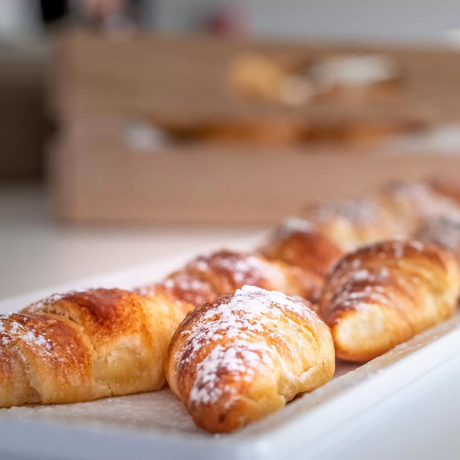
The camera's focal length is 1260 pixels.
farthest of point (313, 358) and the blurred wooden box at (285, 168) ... the blurred wooden box at (285, 168)
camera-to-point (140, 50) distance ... 924 mm
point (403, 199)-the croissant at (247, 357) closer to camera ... the croissant at (247, 357)
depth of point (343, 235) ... 656 mm
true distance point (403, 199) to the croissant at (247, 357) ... 293 mm
